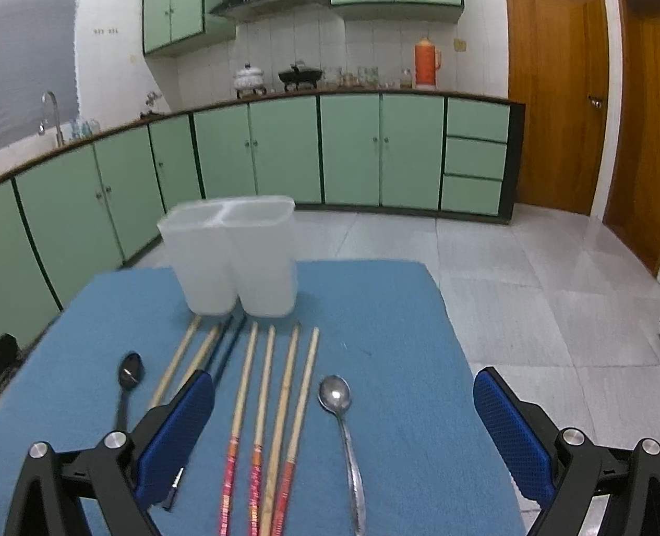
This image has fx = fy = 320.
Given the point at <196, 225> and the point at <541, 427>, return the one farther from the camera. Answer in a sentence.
From the camera's viewpoint, the farther of the point at <196, 225> and the point at <541, 427> is the point at <196, 225>.

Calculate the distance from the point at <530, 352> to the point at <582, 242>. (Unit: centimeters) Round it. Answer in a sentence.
Measured in 3D, the distance from the point at <530, 352> to the point at <582, 242> is 127 centimetres.

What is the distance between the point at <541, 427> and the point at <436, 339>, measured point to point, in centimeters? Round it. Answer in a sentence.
The point at <541, 427> and the point at <436, 339> are 27 centimetres apart.

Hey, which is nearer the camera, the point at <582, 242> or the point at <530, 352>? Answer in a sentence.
Of the two, the point at <582, 242> and the point at <530, 352>, the one nearest the camera is the point at <530, 352>.

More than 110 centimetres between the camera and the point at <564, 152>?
Yes

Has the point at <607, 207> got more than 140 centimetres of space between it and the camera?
Yes

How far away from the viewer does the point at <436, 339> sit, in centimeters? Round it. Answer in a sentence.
In camera coordinates, the point at <436, 339> has a depth of 33 centimetres.

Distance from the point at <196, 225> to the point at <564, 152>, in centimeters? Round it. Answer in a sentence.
distance from the point at <564, 152> to the point at <196, 225> is roughly 267 centimetres

